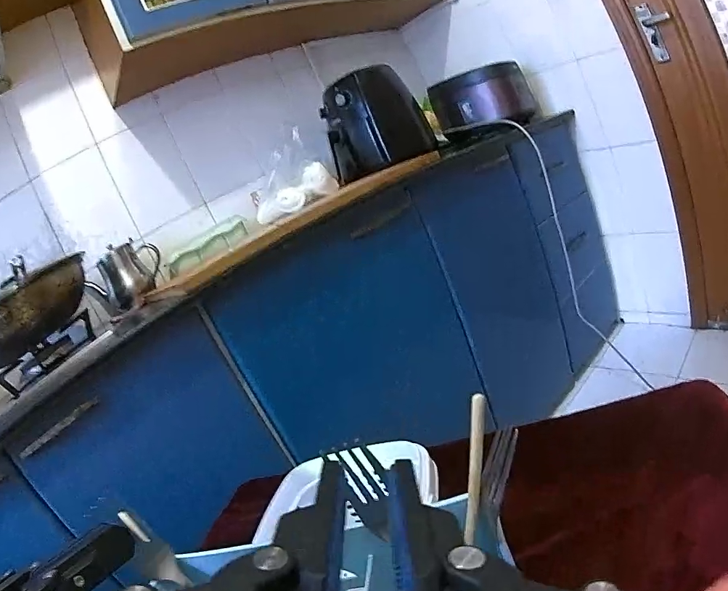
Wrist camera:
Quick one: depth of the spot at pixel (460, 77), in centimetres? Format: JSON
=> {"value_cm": 118.3}
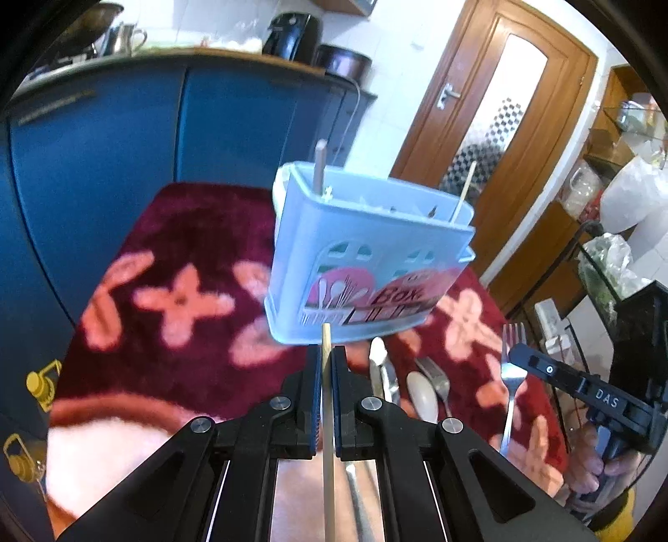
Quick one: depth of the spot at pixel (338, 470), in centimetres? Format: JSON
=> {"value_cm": 14.9}
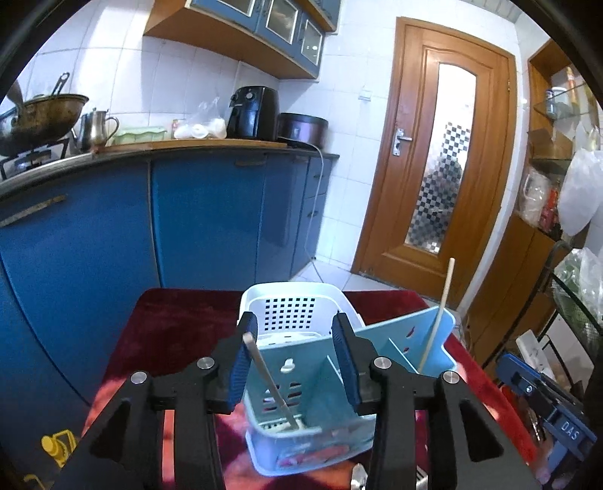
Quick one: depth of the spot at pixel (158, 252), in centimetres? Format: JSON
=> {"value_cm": 50.6}
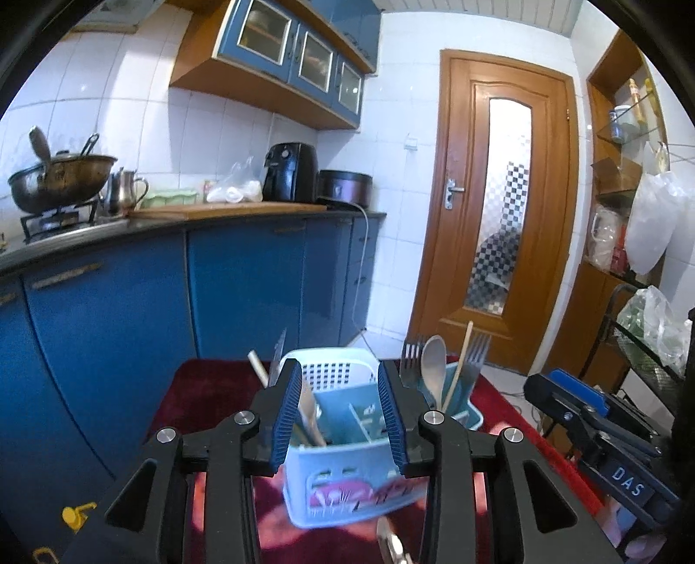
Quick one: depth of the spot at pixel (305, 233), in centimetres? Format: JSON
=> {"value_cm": 91.1}
